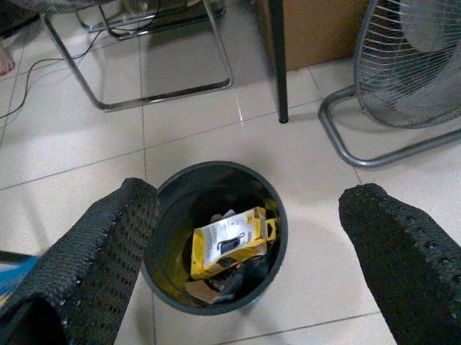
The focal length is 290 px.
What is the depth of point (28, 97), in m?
1.087
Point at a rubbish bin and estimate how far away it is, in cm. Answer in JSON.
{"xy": [205, 190], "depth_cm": 59.9}
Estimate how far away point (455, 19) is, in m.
0.445
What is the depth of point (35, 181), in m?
0.914
